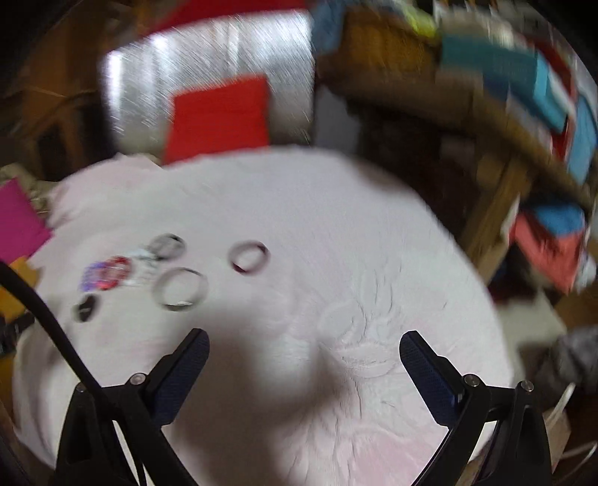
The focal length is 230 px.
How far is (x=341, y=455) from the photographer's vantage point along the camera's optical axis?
0.127m

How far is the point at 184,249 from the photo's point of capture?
287mm

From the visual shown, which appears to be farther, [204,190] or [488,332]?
[204,190]

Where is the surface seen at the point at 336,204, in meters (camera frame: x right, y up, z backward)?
(0.058, 0.098, -0.382)

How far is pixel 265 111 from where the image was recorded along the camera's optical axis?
2.415 feet

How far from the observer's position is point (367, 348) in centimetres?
19.6

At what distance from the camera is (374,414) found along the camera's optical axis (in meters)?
0.151

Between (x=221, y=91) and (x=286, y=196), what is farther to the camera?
(x=221, y=91)

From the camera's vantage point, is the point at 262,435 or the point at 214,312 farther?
the point at 214,312

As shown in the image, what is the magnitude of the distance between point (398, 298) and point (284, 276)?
132mm

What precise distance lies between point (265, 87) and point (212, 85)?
0.719ft

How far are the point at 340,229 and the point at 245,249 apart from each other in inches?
5.43

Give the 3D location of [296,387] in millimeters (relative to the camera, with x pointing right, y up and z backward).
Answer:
(-5, -103, -168)

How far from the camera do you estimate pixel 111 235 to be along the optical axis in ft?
1.032

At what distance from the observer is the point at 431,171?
23.35 inches

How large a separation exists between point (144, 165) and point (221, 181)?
1.185 feet

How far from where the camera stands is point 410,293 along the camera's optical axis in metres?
0.245

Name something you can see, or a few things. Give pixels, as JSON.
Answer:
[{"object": "maroon band", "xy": [249, 257]}, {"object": "bangle", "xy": [180, 289]}]
